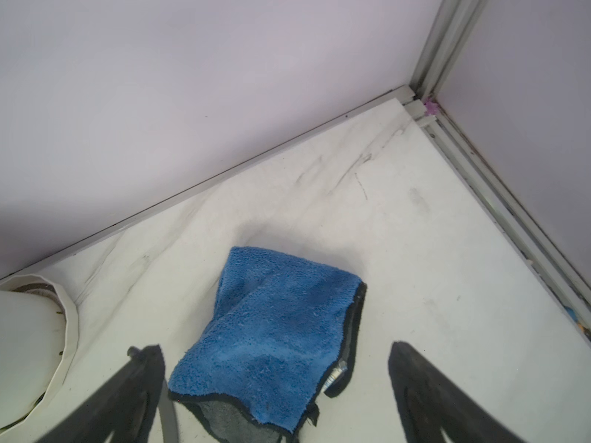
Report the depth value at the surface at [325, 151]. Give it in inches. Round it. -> ~13 in.
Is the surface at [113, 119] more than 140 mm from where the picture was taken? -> Yes.
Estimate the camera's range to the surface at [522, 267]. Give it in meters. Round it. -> ~0.28 m.
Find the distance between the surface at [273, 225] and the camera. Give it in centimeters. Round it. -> ~31 cm.
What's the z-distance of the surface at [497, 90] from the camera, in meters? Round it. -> ~0.30 m.
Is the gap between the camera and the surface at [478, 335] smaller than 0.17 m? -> No.
